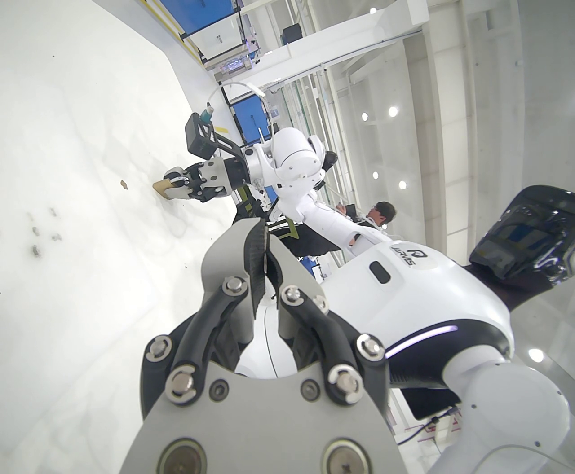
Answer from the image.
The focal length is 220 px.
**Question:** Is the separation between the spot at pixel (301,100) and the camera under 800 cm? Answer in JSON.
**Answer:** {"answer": true}

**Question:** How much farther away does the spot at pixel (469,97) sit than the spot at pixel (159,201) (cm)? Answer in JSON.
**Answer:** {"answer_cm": 242.3}

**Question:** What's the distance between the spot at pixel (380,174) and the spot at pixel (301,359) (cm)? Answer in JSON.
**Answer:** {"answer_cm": 586.5}

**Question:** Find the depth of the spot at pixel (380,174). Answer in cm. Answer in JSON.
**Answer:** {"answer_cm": 510.0}

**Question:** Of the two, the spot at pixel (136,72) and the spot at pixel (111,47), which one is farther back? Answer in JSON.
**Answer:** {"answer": "spot at pixel (136,72)"}

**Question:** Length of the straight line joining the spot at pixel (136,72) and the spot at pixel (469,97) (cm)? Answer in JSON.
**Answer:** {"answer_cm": 424.9}

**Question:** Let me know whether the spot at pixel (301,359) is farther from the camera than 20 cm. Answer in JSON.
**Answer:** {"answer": false}

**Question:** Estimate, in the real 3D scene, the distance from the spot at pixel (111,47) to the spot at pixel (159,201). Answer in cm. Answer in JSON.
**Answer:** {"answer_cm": 32.2}

